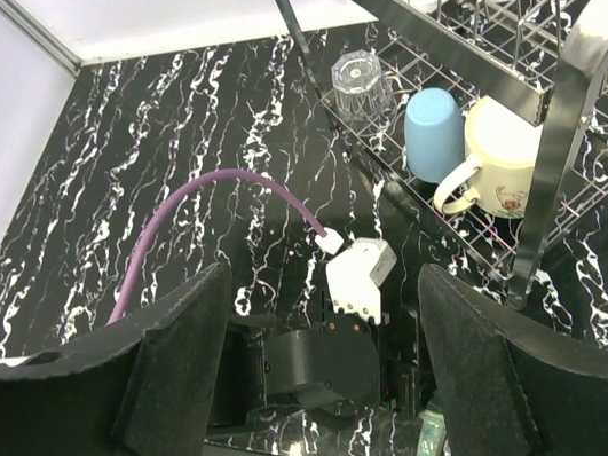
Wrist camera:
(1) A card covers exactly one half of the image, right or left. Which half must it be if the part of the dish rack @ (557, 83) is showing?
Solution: left
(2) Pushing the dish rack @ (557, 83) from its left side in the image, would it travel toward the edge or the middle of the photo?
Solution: the edge
